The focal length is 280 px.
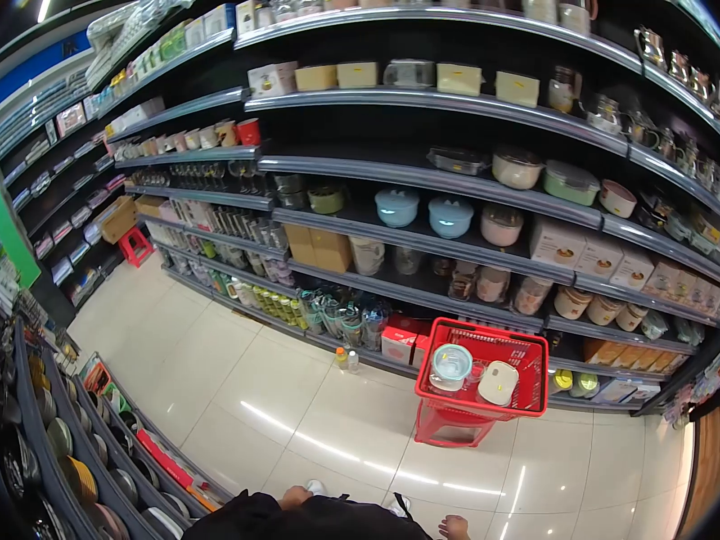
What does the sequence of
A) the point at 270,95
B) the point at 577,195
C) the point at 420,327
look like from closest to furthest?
1. the point at 577,195
2. the point at 270,95
3. the point at 420,327

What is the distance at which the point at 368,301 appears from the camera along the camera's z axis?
1.383m

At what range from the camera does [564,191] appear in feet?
1.982

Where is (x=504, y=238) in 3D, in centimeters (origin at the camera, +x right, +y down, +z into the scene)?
(47.7, -10.1, 82.8)

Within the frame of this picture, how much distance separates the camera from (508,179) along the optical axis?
2.204 feet

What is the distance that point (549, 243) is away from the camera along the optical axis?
740 mm

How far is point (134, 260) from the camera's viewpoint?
7.974 feet

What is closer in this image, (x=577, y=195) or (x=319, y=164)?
(x=577, y=195)

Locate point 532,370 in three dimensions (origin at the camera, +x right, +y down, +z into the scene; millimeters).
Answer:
(696, 414, 916)

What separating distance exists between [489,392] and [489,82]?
3.287 feet

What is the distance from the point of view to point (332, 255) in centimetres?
117.6

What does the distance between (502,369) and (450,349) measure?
227mm

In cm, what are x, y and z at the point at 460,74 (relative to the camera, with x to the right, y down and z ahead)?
(25.9, -49.6, 54.5)

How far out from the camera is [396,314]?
1508mm

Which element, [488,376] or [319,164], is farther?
[488,376]

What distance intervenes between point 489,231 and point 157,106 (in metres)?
1.872

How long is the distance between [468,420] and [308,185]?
3.804ft

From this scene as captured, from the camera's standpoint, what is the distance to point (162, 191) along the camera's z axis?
1.462 metres

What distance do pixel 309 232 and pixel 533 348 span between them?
1.043 m

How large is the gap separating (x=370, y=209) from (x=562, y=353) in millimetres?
1708

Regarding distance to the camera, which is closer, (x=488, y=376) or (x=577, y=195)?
(x=577, y=195)

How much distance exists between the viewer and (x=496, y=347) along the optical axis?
3.303ft

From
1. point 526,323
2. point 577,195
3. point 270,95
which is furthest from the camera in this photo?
point 526,323
